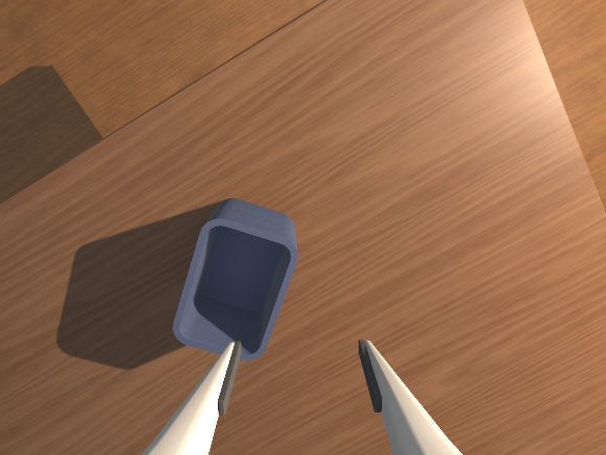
Prompt: does the camera sit more than 900 millimetres from the bin seen at (x=237, y=278)
Response: no

Prompt: What distance separates the spot at (x=307, y=453) from the camera?
Response: ~472 millimetres

Prompt: Please tell me the depth of the spot at (x=540, y=380) as seen from the camera.
Response: ~463 millimetres

Prompt: Please determine how far apart the bin seen at (x=237, y=278) and the spot at (x=587, y=351) are.
Response: ~398 millimetres

Prompt: Give me the depth of the spot at (x=380, y=257).
Response: ~416 millimetres

Prompt: The spot at (x=168, y=179) and the spot at (x=587, y=351): which one is nearer to the camera?
Response: the spot at (x=168, y=179)

Prompt: How far is the spot at (x=245, y=128) from where the picture was taken?
Response: ~377 millimetres

Prompt: Depth reading at the spot at (x=309, y=82)?
Response: ~370 millimetres

